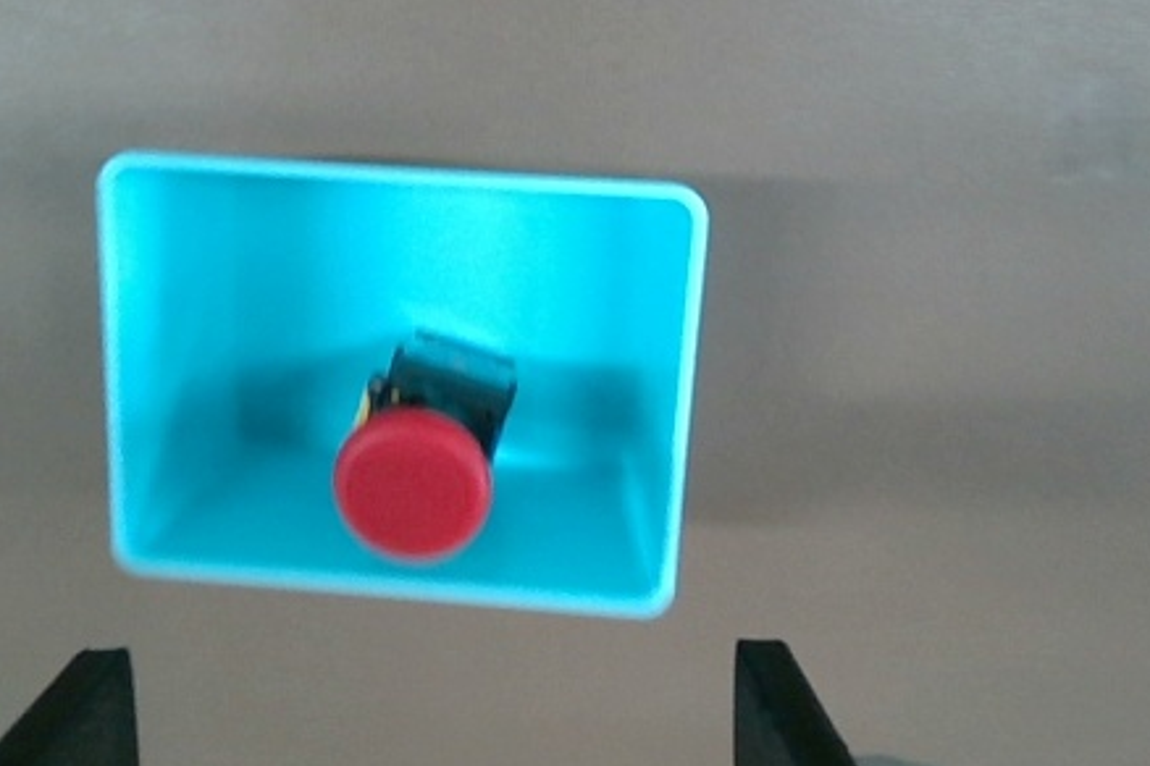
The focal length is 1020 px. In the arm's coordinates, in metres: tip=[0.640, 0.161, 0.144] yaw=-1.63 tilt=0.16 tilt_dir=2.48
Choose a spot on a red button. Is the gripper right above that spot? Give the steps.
Red button: pixel (410, 476)
Where the gripper would land: (500, 436)
Error right in the image: about -0.019 m
Error up in the image: about 0.000 m
Image right, in the arm's axes = (cos(yaw), sin(yaw)) = (cos(-1.63), sin(-1.63)) = (-0.059, -0.998)
Image up, in the arm's axes = (-sin(yaw), cos(yaw)) = (0.998, -0.059)
Move = error right * image right + error up * image up = -0.019 * (-0.059, -0.998) + 0.000 * (0.998, -0.059) = (0.001, 0.019) m
New position = tip + move = (0.640, 0.161) + (0.001, 0.019) = (0.641, 0.180) m
Distance to move = sqrt(0.001^2 + 0.019^2) = 0.019 m
Lined up (within 0.02 m)? 0.019 < 0.02, so yes
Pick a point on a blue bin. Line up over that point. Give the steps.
Blue bin: pixel (266, 284)
Where the gripper would land: (500, 436)
Error right in the image: about -0.078 m
Error up in the image: about 0.028 m
Image right, in the arm's axes = (cos(yaw), sin(yaw)) = (cos(-1.63), sin(-1.63)) = (-0.059, -0.998)
Image up, in the arm's axes = (-sin(yaw), cos(yaw)) = (0.998, -0.059)
Move = error right * image right + error up * image up = -0.078 * (-0.059, -0.998) + 0.028 * (0.998, -0.059) = (0.033, 0.076) m
New position = tip + move = (0.640, 0.161) + (0.033, 0.076) = (0.673, 0.237) m
Distance to move = sqrt(0.033^2 + 0.076^2) = 0.083 m
Lined up before the move (within 0.02 m)? 0.083 >= 0.02, so no
